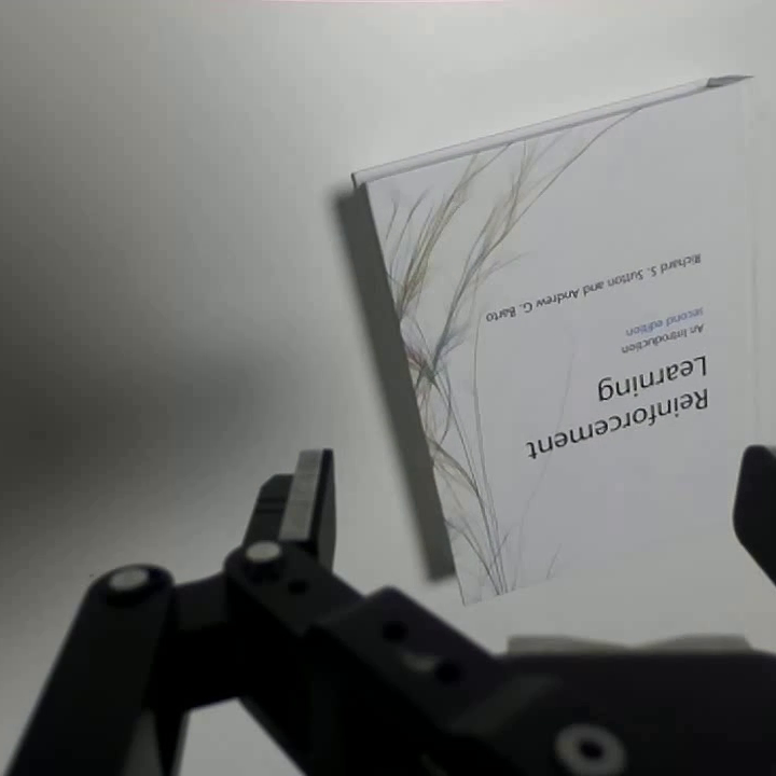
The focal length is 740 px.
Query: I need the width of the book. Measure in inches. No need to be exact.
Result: 7 in
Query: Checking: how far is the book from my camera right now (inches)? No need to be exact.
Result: 13 in
